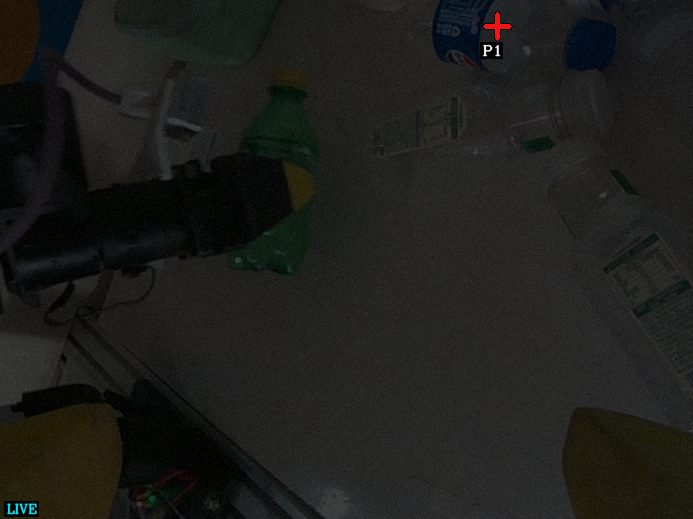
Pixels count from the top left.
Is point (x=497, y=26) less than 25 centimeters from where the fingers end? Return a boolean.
False
